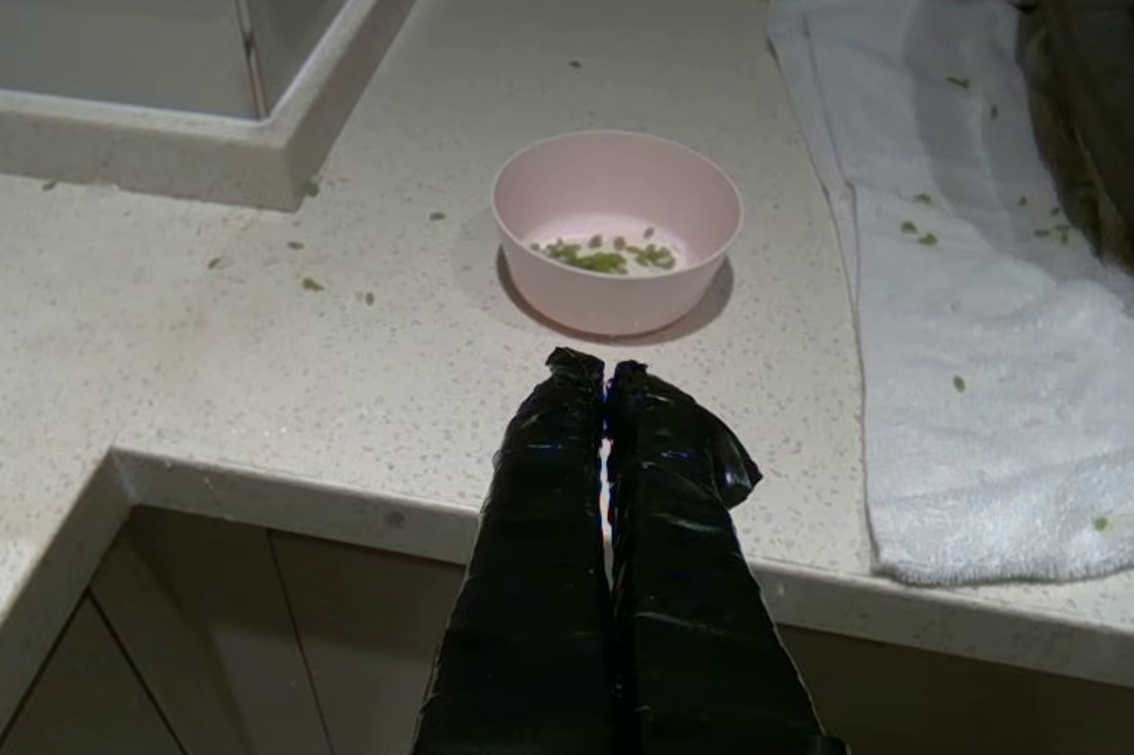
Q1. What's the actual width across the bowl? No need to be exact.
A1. 12 cm

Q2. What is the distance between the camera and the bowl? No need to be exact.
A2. 50 cm

